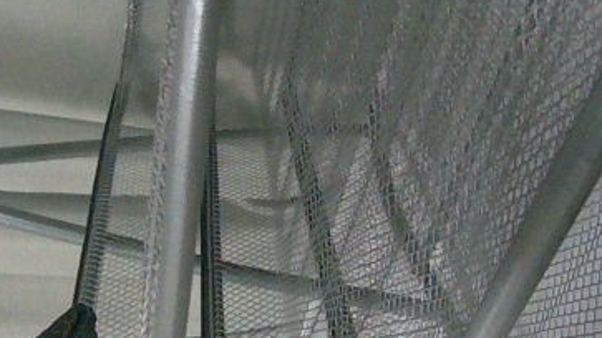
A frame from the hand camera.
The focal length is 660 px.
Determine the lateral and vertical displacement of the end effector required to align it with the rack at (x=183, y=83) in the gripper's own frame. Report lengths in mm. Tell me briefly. Approximately 25 millimeters to the left and 25 millimeters up.
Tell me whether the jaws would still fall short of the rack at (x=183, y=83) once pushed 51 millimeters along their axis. no
